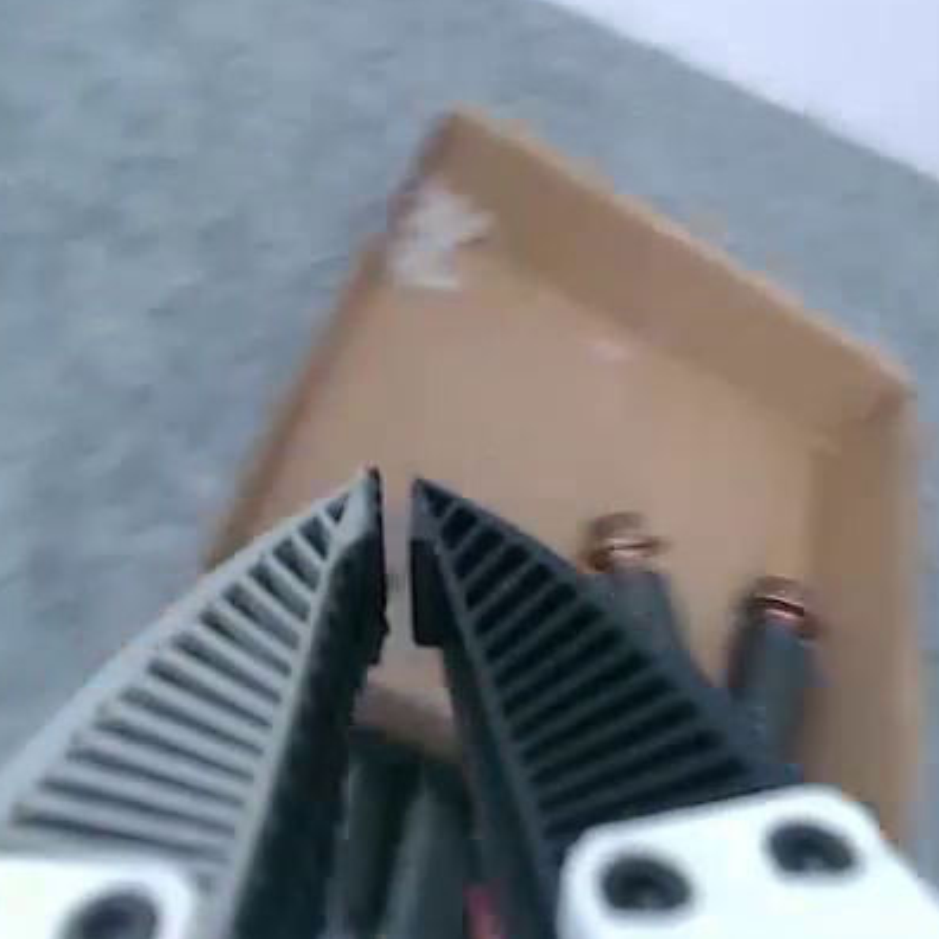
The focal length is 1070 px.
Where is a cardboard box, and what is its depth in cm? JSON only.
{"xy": [572, 366], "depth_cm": 30.2}
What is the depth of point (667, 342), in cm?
31.7
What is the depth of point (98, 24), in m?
0.30
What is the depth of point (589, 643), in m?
0.10
